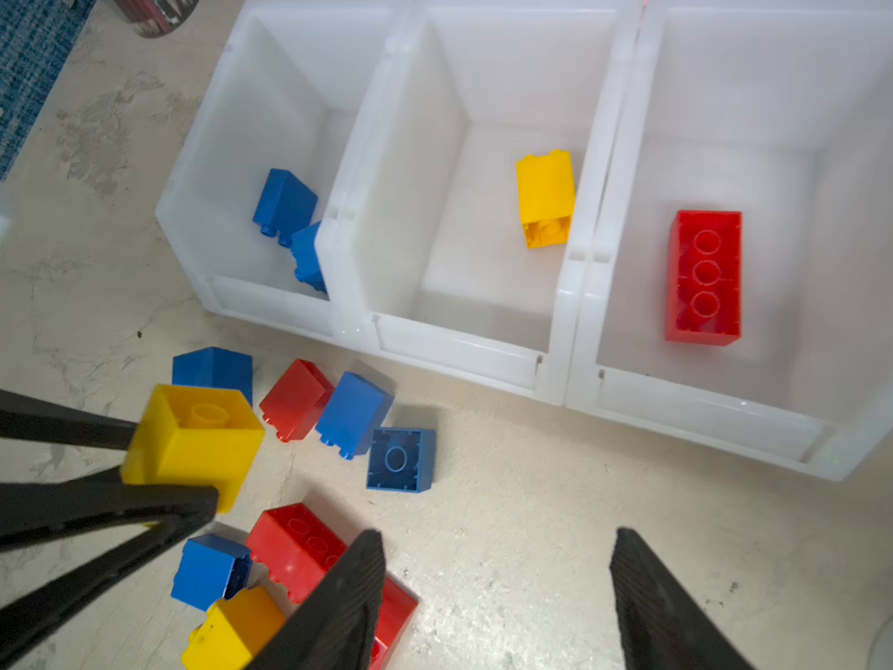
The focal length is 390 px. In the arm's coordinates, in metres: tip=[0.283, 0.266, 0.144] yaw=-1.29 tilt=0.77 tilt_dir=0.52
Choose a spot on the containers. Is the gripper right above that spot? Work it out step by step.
Containers: at (573, 331)
Going straight down, the gripper lands at: (546, 499)
Offset right in the picture ≈ 0.021 m
Offset up in the picture ≈ 0.071 m
Picture right, in the arm's axes = (cos(yaw), sin(yaw)) = (cos(-1.29), sin(-1.29)) = (0.277, -0.961)
Picture up, in the arm's axes = (-sin(yaw), cos(yaw)) = (0.961, 0.277)
Move = offset right × picture right + offset up × picture up = 0.021 × (0.277, -0.961) + 0.071 × (0.961, 0.277) = (0.074, -0.001) m
New position = tip + move = (0.283, 0.266) + (0.074, -0.001) = (0.357, 0.265) m
Length of the move = √(0.074² + (-0.001)²) = 0.074 m
Lined up (within 0.02 m)? 0.074 ≥ 0.02, so no
